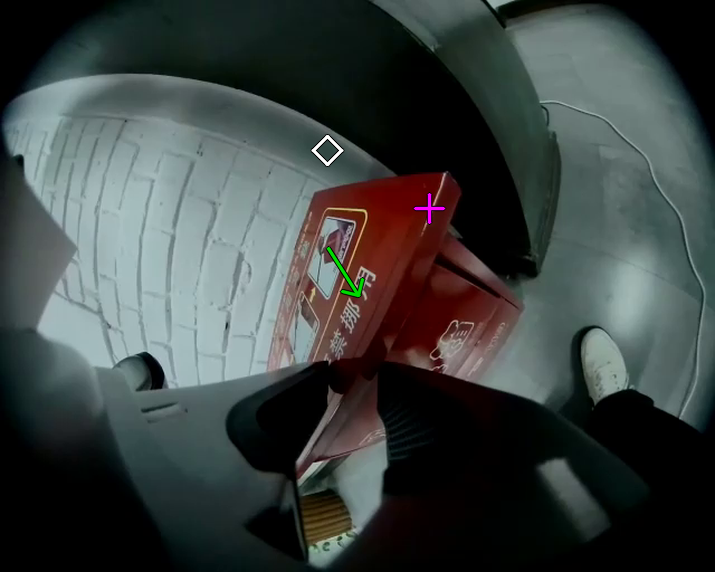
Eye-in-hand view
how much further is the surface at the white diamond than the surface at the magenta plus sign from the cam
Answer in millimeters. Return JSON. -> {"estimate_mm": 163}
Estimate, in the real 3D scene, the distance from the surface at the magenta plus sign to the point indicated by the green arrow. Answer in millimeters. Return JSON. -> {"estimate_mm": 58}
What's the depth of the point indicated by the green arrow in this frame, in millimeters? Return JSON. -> {"estimate_mm": 95}
